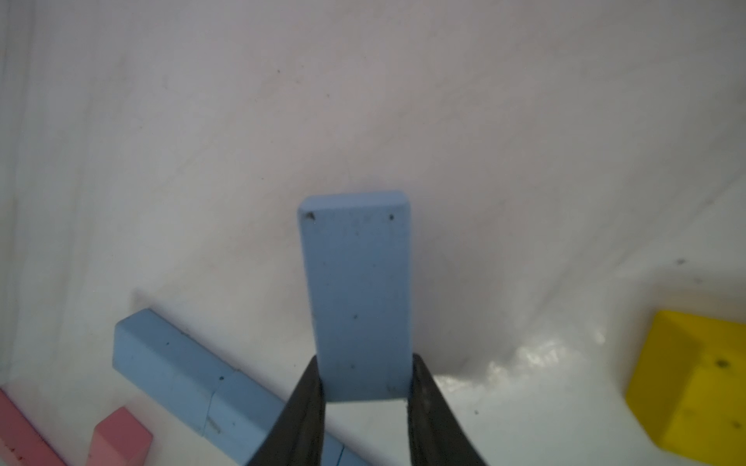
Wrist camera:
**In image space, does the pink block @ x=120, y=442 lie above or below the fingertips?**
Below

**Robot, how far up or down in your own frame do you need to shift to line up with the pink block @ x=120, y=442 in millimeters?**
Down 84 mm

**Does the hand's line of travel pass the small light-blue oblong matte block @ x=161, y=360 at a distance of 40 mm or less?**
No

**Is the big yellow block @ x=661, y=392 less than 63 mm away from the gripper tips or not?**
No

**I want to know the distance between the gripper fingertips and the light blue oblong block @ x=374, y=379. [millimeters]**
19 mm

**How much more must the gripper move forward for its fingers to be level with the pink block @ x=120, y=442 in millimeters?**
18 mm

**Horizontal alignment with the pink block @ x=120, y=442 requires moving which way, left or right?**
Left

